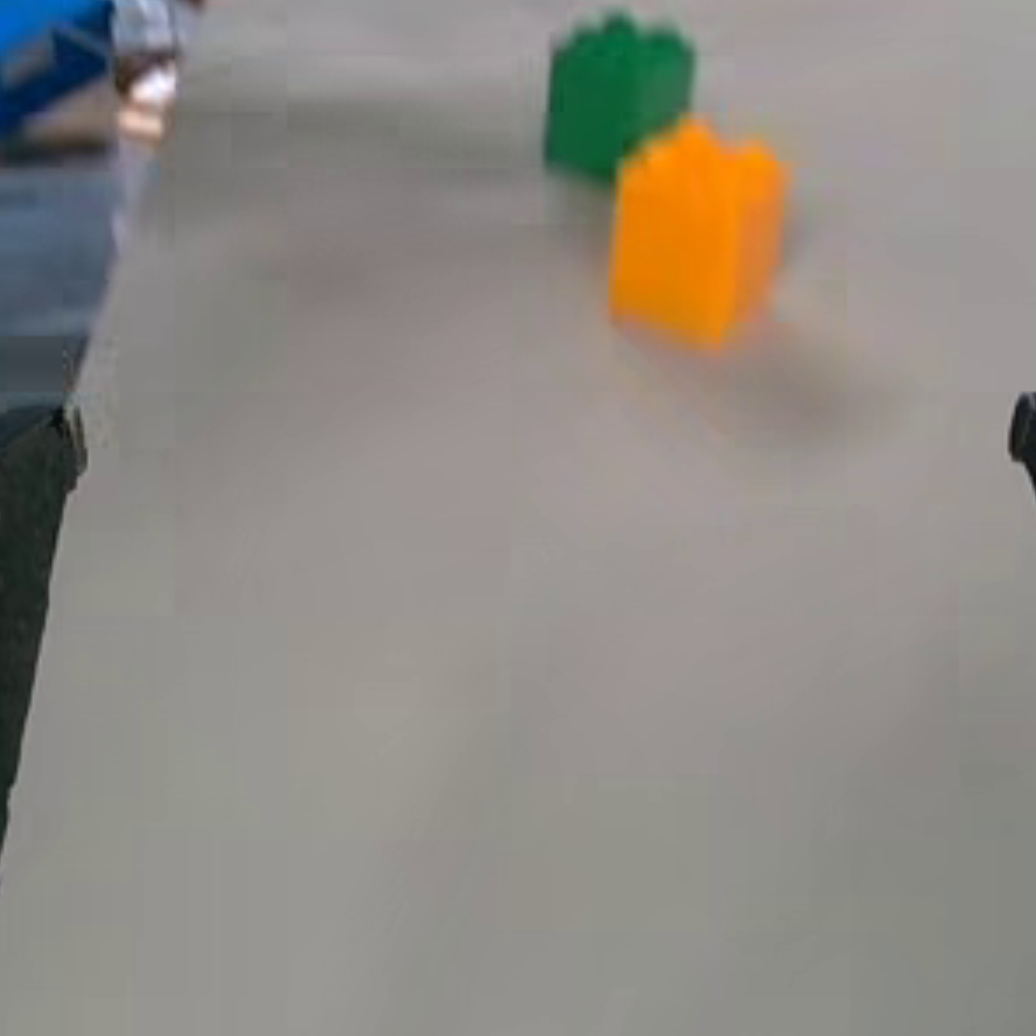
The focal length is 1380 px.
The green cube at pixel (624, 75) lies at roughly 38.9 centimeters from the camera.
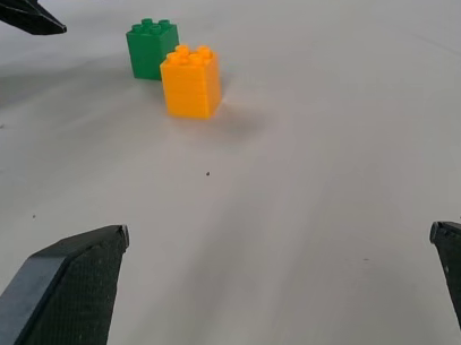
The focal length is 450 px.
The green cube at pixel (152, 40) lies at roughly 35.9 centimeters from the camera.
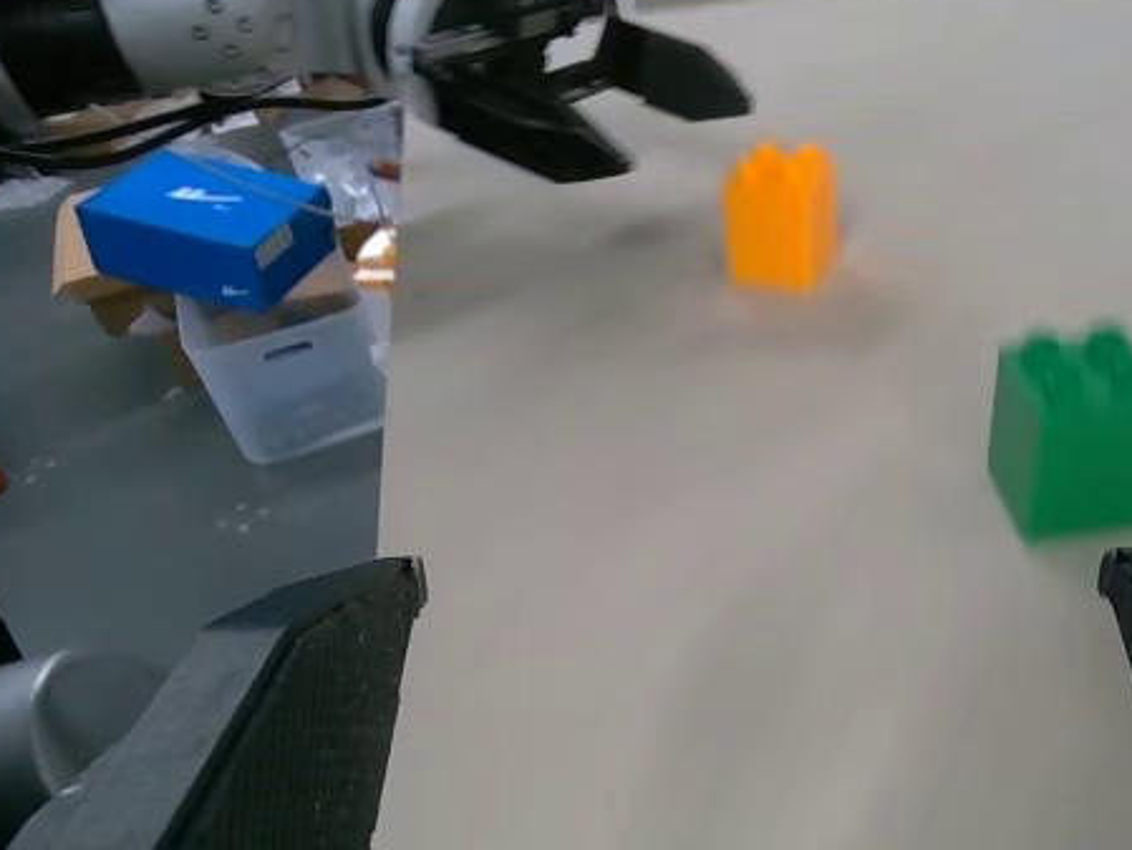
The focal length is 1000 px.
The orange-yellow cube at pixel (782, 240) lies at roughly 34.3 centimeters from the camera.
